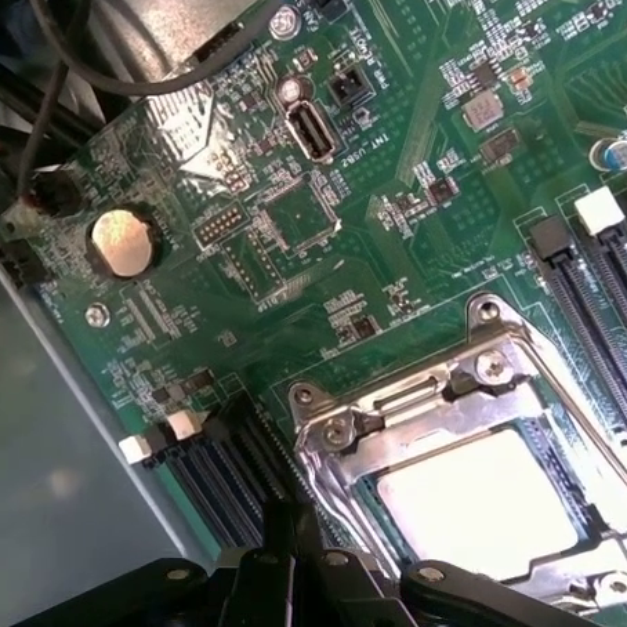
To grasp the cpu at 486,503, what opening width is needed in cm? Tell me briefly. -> roughly 4 centimeters
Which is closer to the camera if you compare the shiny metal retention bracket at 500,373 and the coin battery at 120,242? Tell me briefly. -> The shiny metal retention bracket is in front.
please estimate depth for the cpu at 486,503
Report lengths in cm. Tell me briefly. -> 15 centimeters from the camera.
